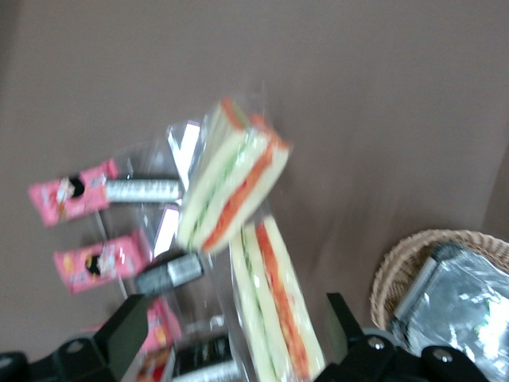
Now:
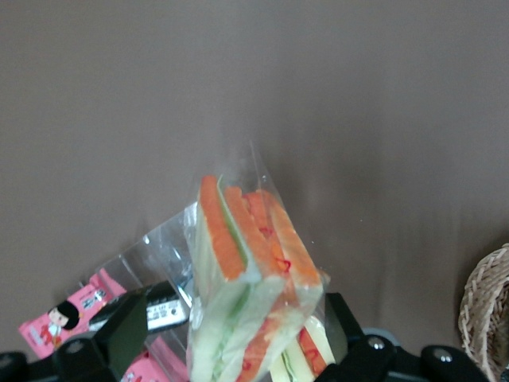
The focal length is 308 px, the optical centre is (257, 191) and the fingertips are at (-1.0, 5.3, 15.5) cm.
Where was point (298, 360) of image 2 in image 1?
[254, 244]
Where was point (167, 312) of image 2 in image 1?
[166, 189]
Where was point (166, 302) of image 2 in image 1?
[168, 180]
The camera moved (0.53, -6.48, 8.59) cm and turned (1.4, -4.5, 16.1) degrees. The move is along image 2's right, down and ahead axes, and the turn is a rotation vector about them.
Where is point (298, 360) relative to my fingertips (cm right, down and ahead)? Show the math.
Match in image 1: (254, 244)
Lens distortion: small
With the camera's turn undone = (254, 244) rotated by (-1.4, 4.5, -16.1) degrees = (294, 247)
Parallax in y = 247 − 360 = -113 px
Pixels from centre = 247 − 191 = 56 px
Depth = (focal length × move down − pixels from centre × move ahead) ÷ parallax = (308 × (-6.48) − 56 × 8.59) ÷ (-113) = (-1995.84 − 481.04) ÷ (-113) = -2476.88 ÷ (-113) = 21.9 cm
Right of the camera = (x − centre x) × depth ÷ focal length = (298 − 257) × 21.9 ÷ 308 = 2.9 cm
Down from the camera = (y − centre y) × depth ÷ focal length = (360 − 191) × 21.9 ÷ 308 = 12.0 cm
Offset = (right, down, depth) − fingertips = (2.9, 12.0, 21.9) − (-1.0, 5.3, 15.5) = (3.9, 6.7, 6.4) cm
Between the fingers? no
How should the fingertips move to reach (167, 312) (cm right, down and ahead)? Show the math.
Match in image 1: (166, 189)
Lens distortion: small
With the camera's turn undone = (166, 189) rotated by (-1.4, 4.5, -16.1) degrees = (195, 218)
Parallax in y = 218 − 312 = -94 px
Pixels from centre = 218 − 191 = 27 px
Depth = (focal length × move down − pixels from centre × move ahead) ÷ parallax = (308 × (-6.48) − 27 × 8.59) ÷ (-94) = (-1995.84 − 231.93) ÷ (-94) = -2227.77 ÷ (-94) = 23.7 cm
Right of the camera = (x − centre x) × depth ÷ focal length = (167 − 257) × 23.7 ÷ 308 = -6.9 cm
Down from the camera = (y − centre y) × depth ÷ focal length = (312 − 191) × 23.7 ÷ 308 = 9.3 cm
Offset = (right, down, depth) − fingertips = (-6.9, 9.3, 23.7) − (-1.0, 5.3, 15.5) = (-5.9, 4.0, 8.2) cm
Between the fingers? no
